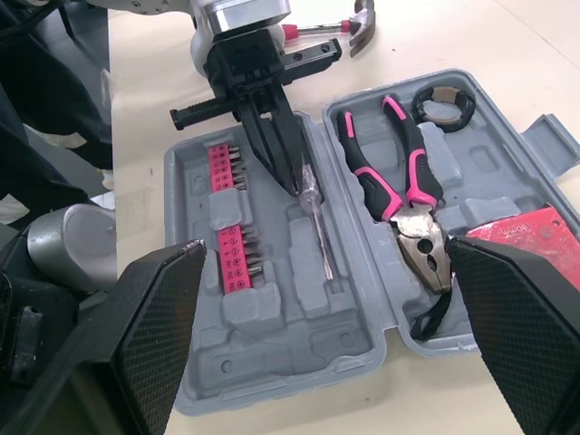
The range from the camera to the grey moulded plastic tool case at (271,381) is 18.7 centimeters.
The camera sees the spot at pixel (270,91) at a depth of 24.1 centimeters.
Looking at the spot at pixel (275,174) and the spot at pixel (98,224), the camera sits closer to the spot at pixel (275,174).
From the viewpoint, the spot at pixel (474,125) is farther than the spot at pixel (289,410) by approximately 6.8 centimeters.
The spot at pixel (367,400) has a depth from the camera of 19.4 centimeters.
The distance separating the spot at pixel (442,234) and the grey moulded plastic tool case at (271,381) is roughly 13.2 centimeters.
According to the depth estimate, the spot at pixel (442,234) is 22.1 centimeters from the camera.
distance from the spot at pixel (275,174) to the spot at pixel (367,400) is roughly 14.5 centimeters
